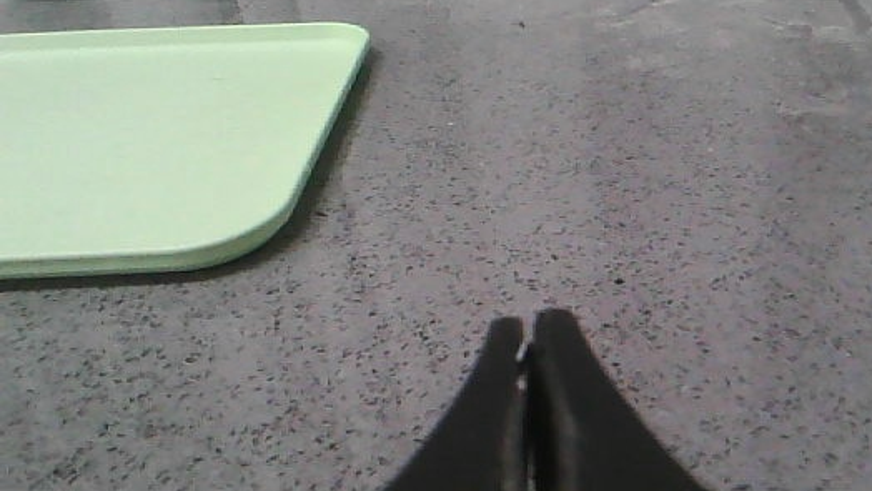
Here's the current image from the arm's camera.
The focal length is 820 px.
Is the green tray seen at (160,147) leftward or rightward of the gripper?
left
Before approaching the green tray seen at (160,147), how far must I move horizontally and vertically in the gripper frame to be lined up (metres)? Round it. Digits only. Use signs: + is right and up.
(-0.18, -0.06)
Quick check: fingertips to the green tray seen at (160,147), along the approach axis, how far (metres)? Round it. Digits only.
0.26
